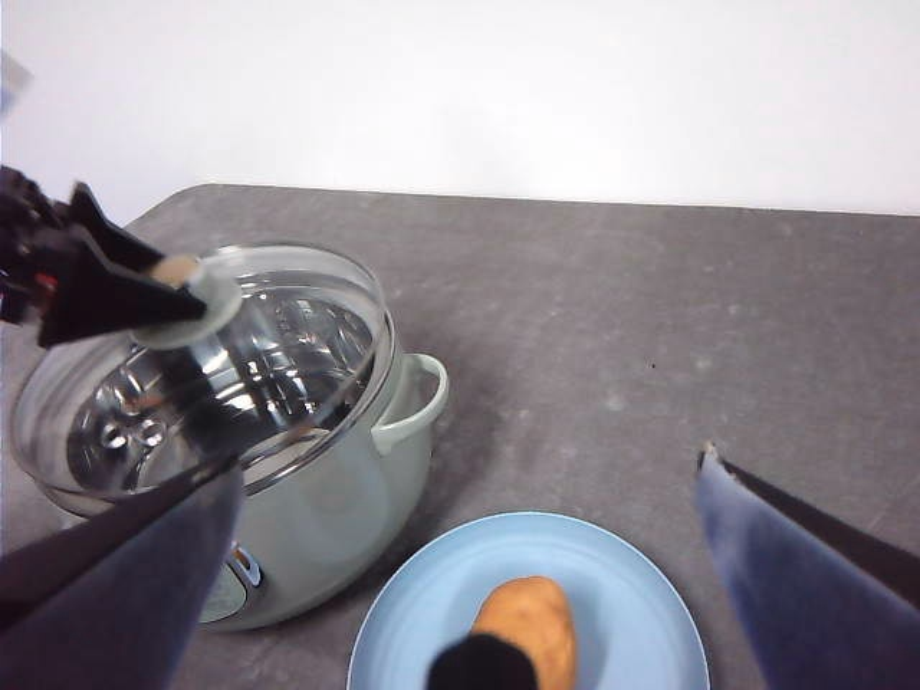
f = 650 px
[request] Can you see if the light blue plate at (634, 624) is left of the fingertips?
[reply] no
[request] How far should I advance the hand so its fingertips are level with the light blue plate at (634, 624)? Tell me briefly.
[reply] Looks like 18.7 centimeters.
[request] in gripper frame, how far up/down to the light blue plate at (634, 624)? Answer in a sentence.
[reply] Go 22.7 centimeters down.
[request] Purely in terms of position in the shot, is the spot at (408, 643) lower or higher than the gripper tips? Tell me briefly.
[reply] The spot at (408, 643) is lower in the shot.
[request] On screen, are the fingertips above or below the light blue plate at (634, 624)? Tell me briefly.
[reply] The fingertips appear above the light blue plate at (634, 624) in the frame.
